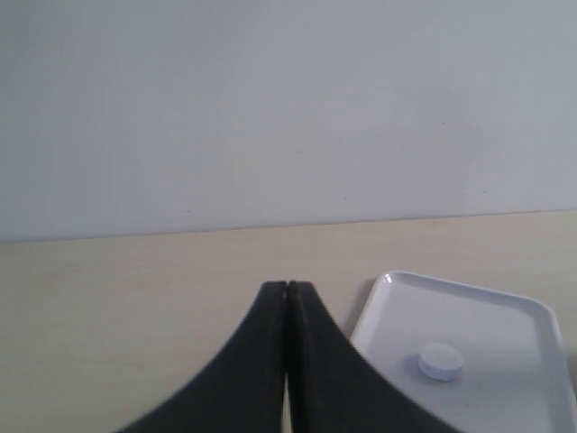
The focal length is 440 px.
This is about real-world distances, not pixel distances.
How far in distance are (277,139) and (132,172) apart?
21.7 centimetres

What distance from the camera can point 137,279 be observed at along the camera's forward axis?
56.2 centimetres

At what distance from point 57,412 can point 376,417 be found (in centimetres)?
39.8

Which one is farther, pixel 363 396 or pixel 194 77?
pixel 194 77

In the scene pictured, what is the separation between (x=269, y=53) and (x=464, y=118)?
321 mm

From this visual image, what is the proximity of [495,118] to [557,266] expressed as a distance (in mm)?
238

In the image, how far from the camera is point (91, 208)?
0.664m

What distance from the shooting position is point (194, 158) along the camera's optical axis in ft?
2.142

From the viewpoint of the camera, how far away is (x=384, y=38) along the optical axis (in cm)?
62.1

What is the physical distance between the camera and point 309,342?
0.280 ft

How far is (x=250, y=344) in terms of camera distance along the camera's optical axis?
0.276 feet

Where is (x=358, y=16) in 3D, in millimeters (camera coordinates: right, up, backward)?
(96, 243, -603)

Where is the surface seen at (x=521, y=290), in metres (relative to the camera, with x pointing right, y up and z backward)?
(0.290, -0.115, -0.555)

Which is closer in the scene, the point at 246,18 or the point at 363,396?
the point at 363,396

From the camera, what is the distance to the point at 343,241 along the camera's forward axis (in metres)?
0.672

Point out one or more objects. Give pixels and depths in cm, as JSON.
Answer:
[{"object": "tray", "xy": [505, 302], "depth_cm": 52.2}]

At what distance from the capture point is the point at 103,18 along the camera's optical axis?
55.4 centimetres

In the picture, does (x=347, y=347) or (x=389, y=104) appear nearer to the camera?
(x=347, y=347)
